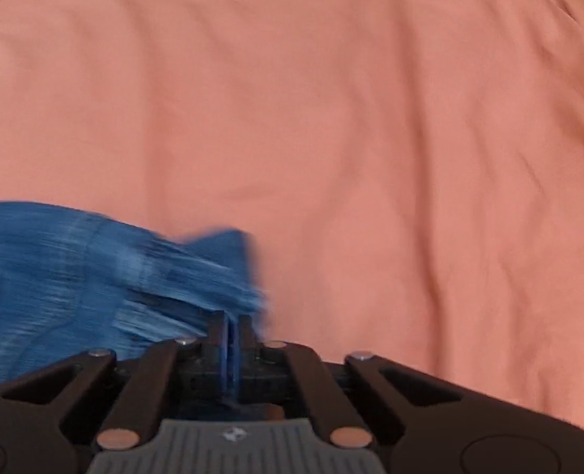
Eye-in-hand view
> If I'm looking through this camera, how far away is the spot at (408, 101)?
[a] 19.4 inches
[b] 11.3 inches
b
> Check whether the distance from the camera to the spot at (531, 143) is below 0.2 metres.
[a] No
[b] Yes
a
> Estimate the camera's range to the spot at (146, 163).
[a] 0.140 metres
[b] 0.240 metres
b
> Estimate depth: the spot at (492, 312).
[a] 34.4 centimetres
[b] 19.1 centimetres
b
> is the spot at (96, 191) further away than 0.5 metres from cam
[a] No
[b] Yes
a
